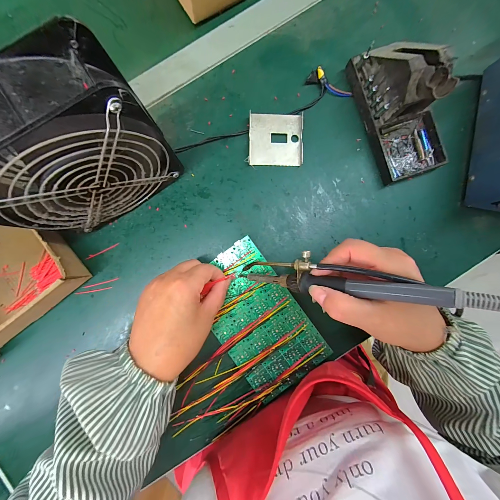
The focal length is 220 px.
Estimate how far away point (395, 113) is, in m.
0.217
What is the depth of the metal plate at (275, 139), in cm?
28.0
